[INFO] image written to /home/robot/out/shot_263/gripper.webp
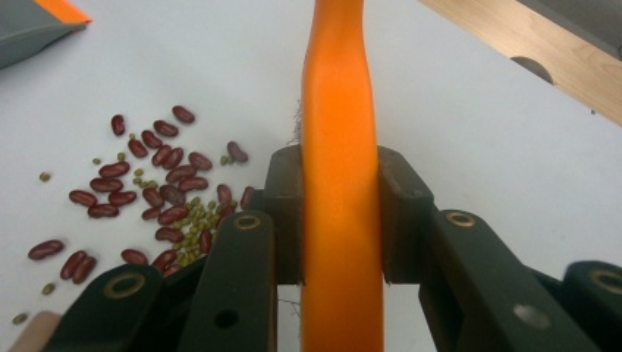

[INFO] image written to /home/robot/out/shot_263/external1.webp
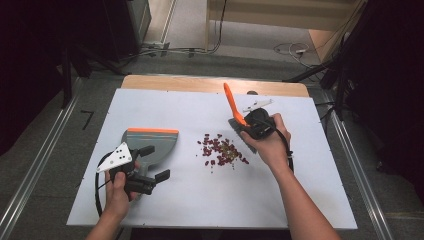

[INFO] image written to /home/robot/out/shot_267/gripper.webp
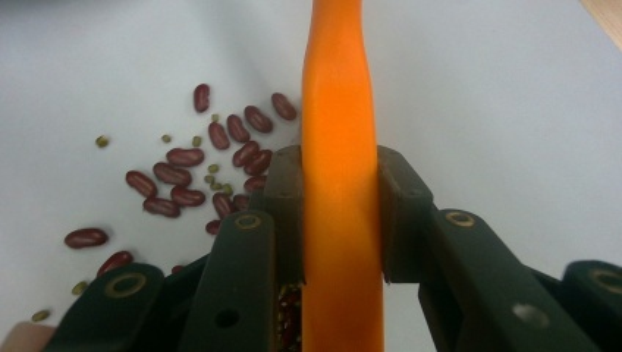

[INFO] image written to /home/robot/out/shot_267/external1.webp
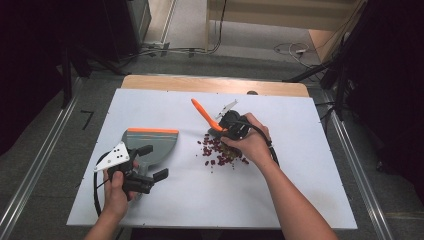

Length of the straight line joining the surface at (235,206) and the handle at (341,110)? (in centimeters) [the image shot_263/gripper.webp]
12.8 centimeters
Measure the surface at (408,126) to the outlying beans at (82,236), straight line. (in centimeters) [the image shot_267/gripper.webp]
16.4 centimeters
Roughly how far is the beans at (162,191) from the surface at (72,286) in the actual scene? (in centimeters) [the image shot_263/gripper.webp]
6.6 centimeters
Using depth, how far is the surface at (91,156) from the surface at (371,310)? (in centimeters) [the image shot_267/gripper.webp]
13.9 centimeters
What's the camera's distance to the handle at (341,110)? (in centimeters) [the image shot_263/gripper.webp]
8.1 centimeters
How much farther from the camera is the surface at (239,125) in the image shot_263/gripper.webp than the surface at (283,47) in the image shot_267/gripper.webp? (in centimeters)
4.2 centimeters
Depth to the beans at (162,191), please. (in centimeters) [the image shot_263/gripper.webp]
18.9 centimeters
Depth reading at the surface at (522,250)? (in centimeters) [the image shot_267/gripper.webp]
17.1 centimeters
